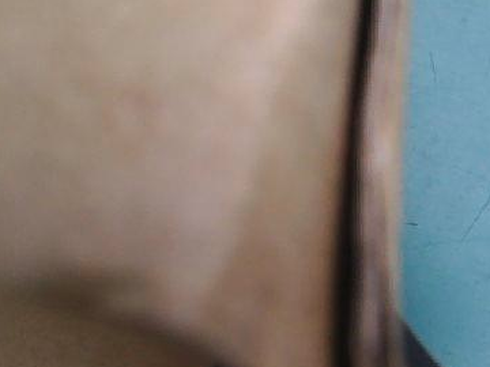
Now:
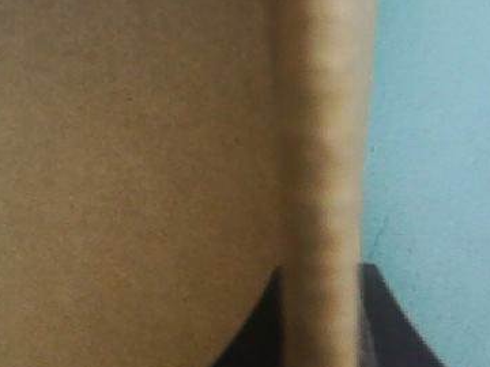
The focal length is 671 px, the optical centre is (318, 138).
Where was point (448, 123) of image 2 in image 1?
out of view
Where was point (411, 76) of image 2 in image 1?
out of view
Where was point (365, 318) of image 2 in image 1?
on the gripper
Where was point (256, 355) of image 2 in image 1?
on the gripper
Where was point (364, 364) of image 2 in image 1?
on the gripper
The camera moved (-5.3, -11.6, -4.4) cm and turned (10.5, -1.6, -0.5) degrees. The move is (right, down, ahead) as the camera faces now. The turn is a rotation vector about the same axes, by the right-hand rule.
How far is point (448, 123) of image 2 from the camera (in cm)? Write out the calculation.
In image 1: out of view, so can't triangulate
Depth ≈ 36.6 cm
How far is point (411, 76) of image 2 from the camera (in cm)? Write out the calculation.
In image 1: out of view, so can't triangulate
Depth ≈ 37.5 cm
